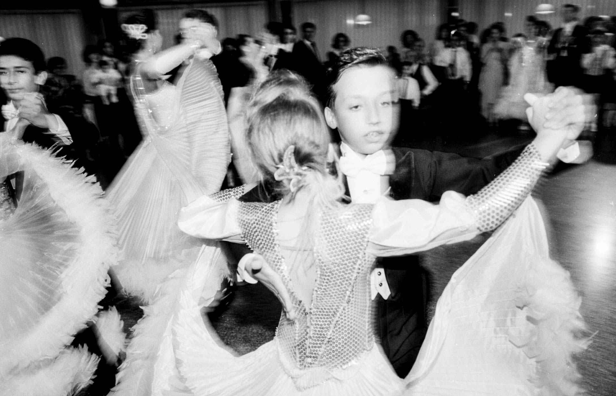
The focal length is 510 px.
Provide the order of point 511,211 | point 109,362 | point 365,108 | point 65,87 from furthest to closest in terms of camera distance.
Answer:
point 65,87
point 109,362
point 365,108
point 511,211

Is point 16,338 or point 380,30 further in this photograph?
point 380,30

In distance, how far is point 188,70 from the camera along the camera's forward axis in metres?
2.78

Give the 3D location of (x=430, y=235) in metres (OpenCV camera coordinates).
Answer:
(0.29, 0.09, 1.21)

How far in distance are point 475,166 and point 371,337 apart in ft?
2.16

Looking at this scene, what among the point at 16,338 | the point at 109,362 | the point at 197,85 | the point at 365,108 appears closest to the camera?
the point at 365,108

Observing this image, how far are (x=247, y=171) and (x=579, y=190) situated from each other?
3.46 meters

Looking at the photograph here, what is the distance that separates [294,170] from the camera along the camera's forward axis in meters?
1.25

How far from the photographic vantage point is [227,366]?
147 centimetres

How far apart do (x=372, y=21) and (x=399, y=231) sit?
15.2m

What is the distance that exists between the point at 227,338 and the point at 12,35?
50.1 ft

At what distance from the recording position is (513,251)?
1414 mm

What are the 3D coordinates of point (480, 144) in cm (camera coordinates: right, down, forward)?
(256, -79, 753)

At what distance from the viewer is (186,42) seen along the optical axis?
130 inches

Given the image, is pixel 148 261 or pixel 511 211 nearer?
pixel 511 211

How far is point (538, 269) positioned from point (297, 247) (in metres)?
0.64

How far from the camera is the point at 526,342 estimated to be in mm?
1298

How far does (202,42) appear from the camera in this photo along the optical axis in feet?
11.1

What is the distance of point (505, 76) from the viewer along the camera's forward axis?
25.6ft

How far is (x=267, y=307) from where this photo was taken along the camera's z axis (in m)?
3.15

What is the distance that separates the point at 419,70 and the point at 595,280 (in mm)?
5216

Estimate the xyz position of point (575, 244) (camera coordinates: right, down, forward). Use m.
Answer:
(1.96, 0.34, 3.70)

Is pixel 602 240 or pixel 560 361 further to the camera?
pixel 602 240
